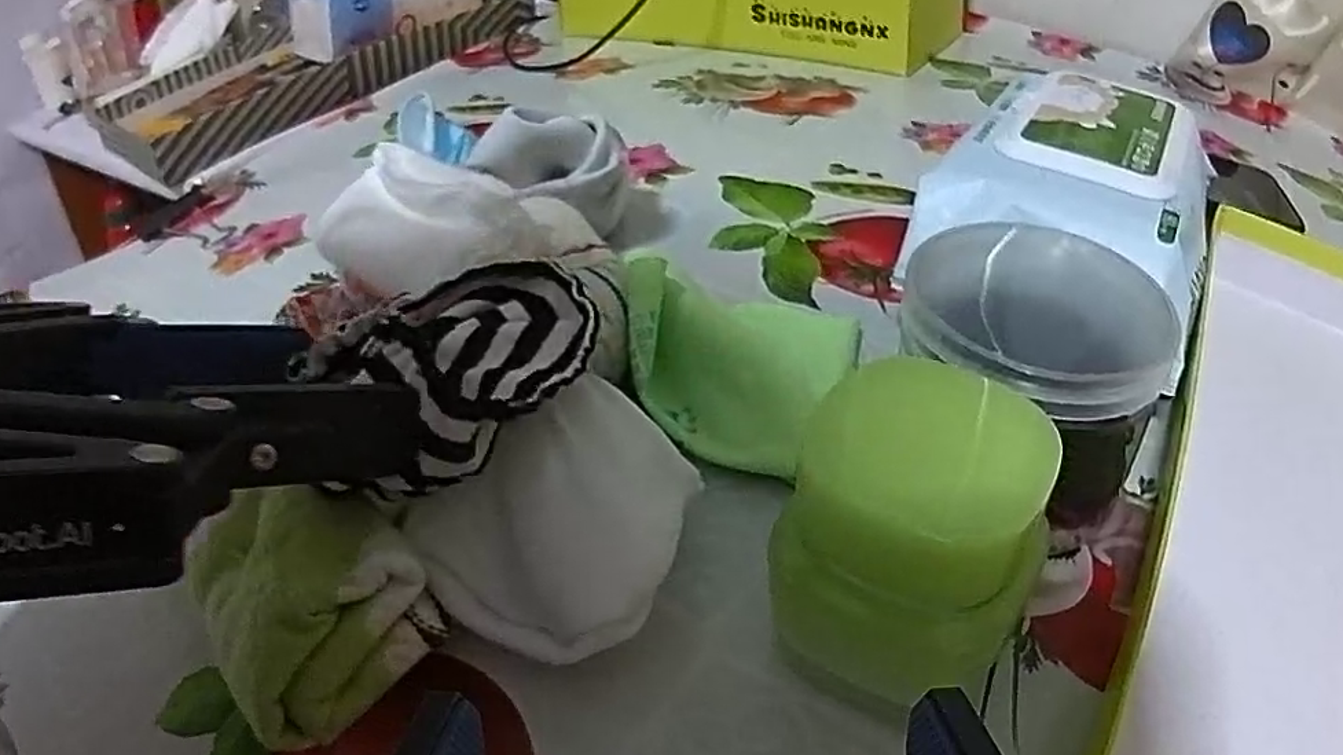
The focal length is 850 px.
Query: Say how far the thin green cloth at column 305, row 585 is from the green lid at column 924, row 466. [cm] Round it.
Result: 13
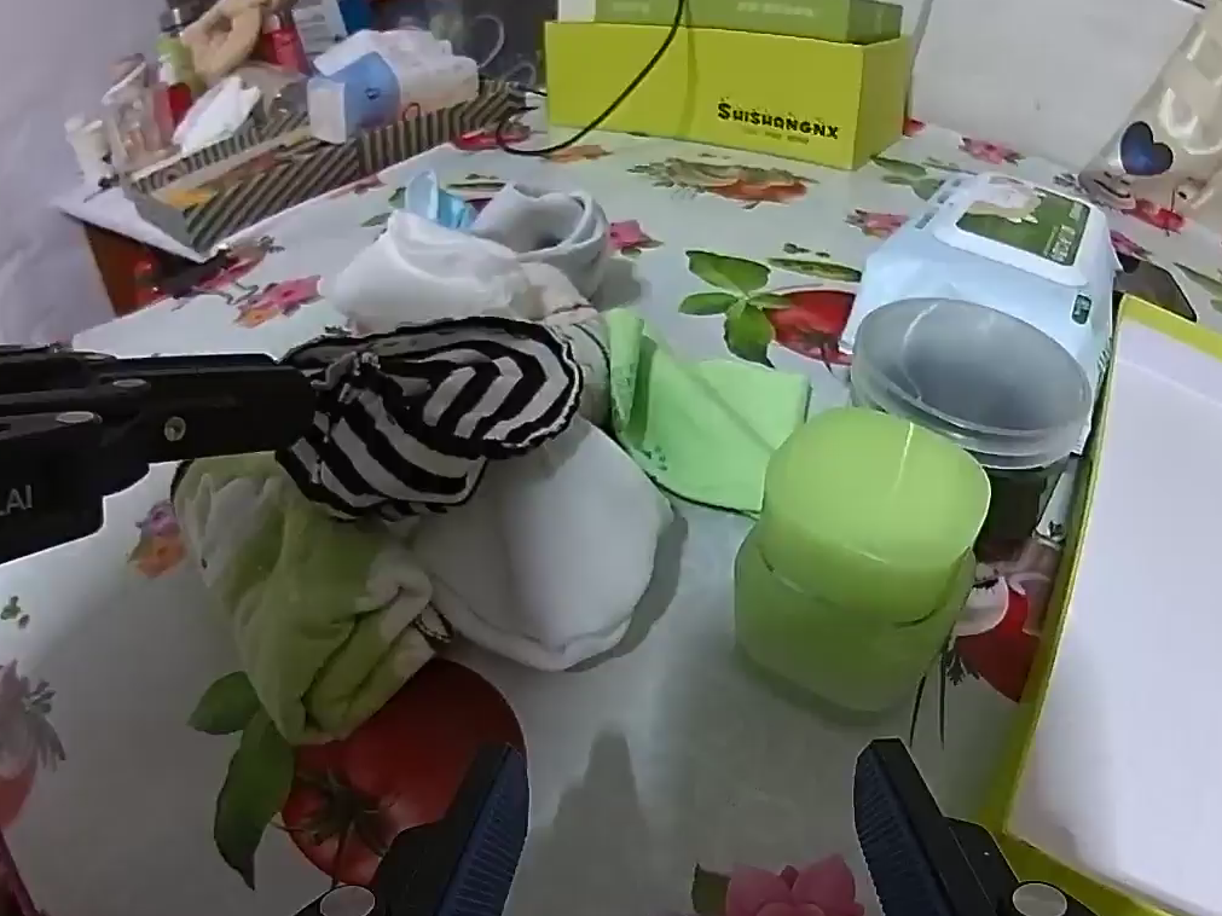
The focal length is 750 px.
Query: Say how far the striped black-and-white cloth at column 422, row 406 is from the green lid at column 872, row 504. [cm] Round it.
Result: 10
